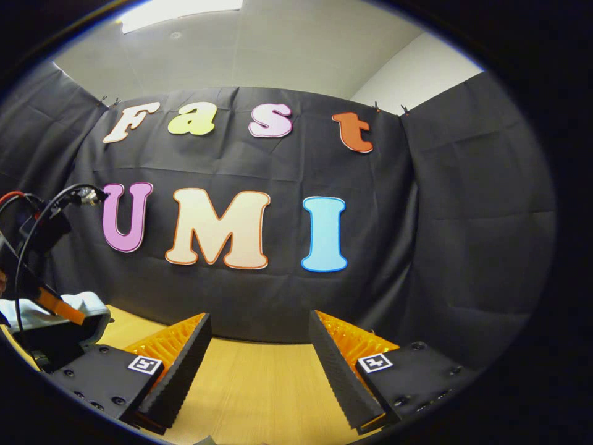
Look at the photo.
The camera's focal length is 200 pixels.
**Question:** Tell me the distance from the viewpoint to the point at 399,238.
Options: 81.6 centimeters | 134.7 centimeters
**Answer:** 81.6 centimeters

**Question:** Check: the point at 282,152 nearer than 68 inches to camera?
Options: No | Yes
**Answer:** Yes

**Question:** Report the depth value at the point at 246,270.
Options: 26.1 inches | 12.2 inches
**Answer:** 26.1 inches

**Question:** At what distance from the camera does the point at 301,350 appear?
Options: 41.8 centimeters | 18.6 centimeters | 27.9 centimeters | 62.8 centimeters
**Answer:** 62.8 centimeters

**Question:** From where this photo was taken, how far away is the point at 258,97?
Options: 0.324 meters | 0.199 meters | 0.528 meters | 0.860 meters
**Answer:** 0.860 meters

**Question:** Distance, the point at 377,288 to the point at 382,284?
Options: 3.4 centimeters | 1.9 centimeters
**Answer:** 3.4 centimeters

